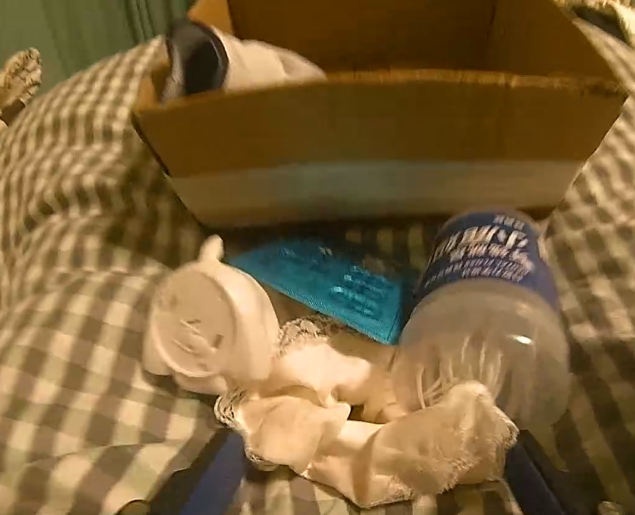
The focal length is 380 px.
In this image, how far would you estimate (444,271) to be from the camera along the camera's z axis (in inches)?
5.28

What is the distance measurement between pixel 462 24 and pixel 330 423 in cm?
31.1

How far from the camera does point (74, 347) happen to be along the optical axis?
12.1 centimetres

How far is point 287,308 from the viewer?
0.138 m

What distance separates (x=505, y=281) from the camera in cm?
11.9

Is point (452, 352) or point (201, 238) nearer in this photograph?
point (452, 352)

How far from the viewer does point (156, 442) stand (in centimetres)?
10.3

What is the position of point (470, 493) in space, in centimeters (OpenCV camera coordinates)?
(5.1, 7.9, 10.3)

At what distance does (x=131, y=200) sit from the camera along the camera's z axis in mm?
207

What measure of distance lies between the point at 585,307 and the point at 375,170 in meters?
0.113

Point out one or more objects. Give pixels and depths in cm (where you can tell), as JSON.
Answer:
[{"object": "clear water bottle", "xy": [485, 317]}, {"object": "crumpled lace cloth", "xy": [375, 435]}, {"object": "teal packet", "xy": [338, 287], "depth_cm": 14.8}, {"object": "small white cup", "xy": [201, 323], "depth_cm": 12.0}]

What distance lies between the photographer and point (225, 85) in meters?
0.144

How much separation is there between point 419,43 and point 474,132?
7.56 inches

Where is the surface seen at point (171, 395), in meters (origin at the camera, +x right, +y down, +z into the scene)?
(-0.055, 0.047, 0.124)

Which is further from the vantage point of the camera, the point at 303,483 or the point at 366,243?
the point at 366,243

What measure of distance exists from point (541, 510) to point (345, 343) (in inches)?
3.40

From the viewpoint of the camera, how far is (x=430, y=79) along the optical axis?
4.85 inches
